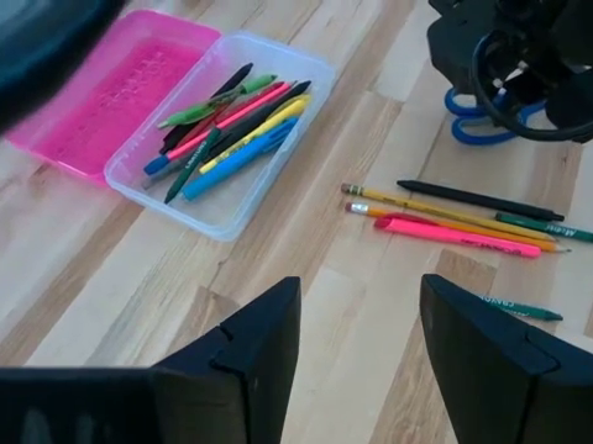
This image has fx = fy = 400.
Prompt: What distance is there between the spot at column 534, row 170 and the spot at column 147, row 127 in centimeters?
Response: 36.5 cm

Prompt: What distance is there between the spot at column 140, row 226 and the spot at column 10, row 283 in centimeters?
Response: 11.7 cm

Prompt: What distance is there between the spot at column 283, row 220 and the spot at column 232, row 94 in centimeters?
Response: 15.5 cm

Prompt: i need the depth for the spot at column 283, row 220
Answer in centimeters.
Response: 36.4 cm

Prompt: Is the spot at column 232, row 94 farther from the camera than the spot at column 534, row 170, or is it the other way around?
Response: the spot at column 232, row 94

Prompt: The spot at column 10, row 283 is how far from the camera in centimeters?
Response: 36.4 cm

